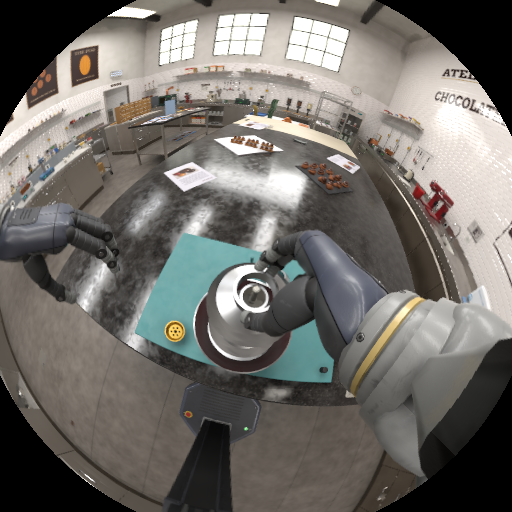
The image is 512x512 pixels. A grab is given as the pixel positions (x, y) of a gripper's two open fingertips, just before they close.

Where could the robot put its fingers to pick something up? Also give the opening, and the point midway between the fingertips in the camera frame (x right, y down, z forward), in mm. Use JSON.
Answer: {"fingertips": [[170, 344], [182, 320]], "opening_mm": 77, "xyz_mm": [-218, 210, 401]}

